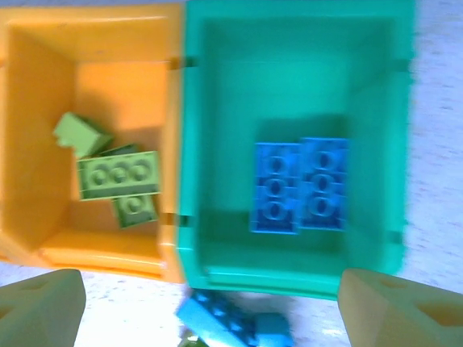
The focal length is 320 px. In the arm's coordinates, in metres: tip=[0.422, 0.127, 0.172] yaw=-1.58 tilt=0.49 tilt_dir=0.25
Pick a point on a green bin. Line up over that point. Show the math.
Green bin: at (285, 51)
Spot straight below the gripper: (237, 213)
Gap right in the image ≈ 0.037 m
Gap up in the image ≈ 0.117 m
Image right, in the arm's axes = (cos(yaw), sin(yaw)) = (cos(-1.58), sin(-1.58)) = (-0.009, -1.000)
Image up, in the arm's axes = (-sin(yaw), cos(yaw)) = (1.000, -0.009)
Move = gap right · image right + gap up · image up = 0.037 · (-0.009, -1.000) + 0.117 · (1.000, -0.009) = (0.117, -0.038) m
Target = tip + move = (0.422, 0.127) + (0.117, -0.038) = (0.539, 0.089) m
Length of the move = √(0.117² + (-0.038)²) = 0.123 m
Lined up before the move (within 0.02 m)? 0.123 ≥ 0.02, so no
